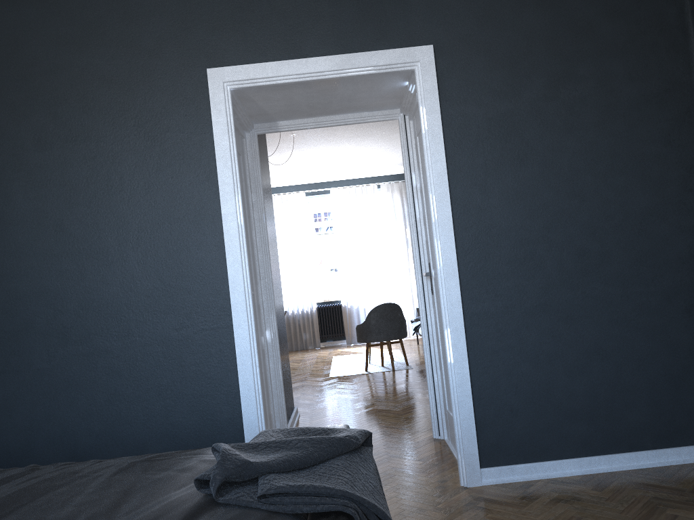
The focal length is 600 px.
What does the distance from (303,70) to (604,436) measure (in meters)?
2.44

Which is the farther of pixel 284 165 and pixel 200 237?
pixel 284 165

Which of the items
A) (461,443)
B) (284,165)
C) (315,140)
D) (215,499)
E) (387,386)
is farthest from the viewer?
(284,165)

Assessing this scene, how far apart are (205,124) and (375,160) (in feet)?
22.1

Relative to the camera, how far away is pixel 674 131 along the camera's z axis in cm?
312

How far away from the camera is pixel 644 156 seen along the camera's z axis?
3.12 meters

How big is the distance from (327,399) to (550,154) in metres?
3.49

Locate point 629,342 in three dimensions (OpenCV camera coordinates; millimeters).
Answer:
(1456, 379, 3099)

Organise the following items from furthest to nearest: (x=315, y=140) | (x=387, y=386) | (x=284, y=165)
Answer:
(x=284, y=165) > (x=315, y=140) > (x=387, y=386)

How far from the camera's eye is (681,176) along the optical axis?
3119 millimetres

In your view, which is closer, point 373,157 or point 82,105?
point 82,105

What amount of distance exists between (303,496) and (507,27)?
2652 mm

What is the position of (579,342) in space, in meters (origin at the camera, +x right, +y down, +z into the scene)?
(1.20, 0.38, 3.10)

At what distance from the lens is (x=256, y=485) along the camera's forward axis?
5.02 feet

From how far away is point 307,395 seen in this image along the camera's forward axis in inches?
242

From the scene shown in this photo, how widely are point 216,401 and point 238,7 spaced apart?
2052 mm

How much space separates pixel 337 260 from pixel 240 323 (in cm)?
756

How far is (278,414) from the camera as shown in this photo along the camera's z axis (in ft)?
13.1

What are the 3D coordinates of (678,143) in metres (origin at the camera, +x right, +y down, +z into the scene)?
(1.72, -0.66, 3.12)

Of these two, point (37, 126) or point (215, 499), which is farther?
point (37, 126)

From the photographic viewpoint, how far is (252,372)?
3.06m

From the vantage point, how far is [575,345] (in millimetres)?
3099

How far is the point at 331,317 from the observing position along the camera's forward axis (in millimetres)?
10758
